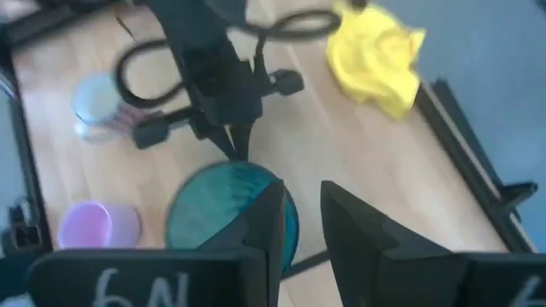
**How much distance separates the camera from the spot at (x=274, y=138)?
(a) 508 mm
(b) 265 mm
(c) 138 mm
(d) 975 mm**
a

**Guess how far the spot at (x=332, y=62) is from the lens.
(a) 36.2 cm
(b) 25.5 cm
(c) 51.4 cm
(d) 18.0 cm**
c

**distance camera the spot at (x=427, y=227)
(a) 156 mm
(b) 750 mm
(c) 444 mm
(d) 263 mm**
c

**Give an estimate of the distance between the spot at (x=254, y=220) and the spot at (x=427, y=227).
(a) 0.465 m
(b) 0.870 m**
a

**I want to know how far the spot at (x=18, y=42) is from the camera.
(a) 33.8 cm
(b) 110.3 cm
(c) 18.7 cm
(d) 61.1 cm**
d

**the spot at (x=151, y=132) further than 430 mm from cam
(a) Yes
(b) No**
b

